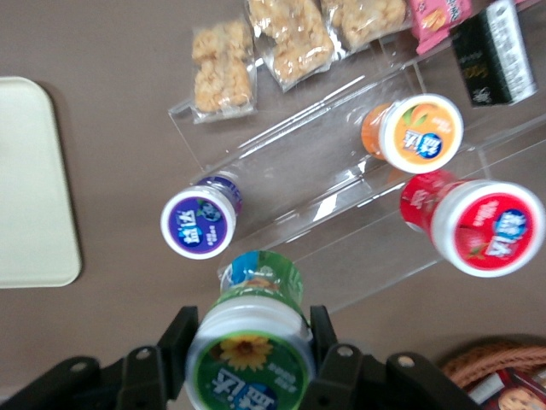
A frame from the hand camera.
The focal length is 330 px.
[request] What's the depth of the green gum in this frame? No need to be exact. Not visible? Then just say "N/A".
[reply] Close to 13 cm.
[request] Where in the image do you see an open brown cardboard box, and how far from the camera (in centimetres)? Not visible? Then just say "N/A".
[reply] N/A
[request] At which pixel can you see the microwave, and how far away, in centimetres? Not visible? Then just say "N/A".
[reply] N/A
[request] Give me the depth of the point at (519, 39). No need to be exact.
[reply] It's roughly 24 cm from the lens.
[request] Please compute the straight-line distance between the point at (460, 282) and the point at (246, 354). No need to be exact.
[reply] Looks like 40 cm.
